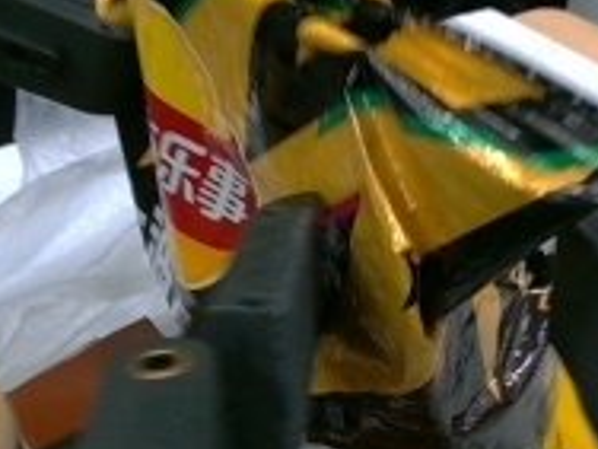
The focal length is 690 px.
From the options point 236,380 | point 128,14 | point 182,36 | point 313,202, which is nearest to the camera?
point 236,380

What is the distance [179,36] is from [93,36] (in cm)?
4.6

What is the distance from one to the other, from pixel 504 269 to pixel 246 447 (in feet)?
0.126

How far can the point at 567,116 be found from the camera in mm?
82

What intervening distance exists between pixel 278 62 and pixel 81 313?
224mm

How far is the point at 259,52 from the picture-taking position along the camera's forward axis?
0.108 m

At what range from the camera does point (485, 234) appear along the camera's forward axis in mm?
84

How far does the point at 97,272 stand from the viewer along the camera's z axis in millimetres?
326

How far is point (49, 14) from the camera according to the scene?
16.5cm

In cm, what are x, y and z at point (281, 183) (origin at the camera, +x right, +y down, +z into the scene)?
(-0.2, -0.7, 11.5)

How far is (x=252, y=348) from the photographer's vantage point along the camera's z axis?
0.247 feet

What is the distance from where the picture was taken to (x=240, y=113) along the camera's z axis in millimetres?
120

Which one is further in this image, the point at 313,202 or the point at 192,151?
the point at 192,151

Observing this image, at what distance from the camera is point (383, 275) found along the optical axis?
3.74 inches

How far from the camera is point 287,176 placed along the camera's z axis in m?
0.112

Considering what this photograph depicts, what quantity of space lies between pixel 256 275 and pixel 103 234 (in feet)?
0.917

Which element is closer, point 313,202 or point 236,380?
point 236,380

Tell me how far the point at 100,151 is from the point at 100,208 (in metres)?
0.047

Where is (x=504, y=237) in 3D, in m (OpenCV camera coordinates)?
(0.025, 0.002, 0.083)

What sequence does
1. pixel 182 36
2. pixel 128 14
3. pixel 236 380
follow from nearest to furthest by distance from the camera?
pixel 236 380
pixel 182 36
pixel 128 14

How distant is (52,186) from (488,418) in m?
0.299

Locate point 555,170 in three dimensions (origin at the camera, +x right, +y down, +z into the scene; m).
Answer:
(0.030, -0.006, 0.079)

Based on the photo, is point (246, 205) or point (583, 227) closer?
point (583, 227)
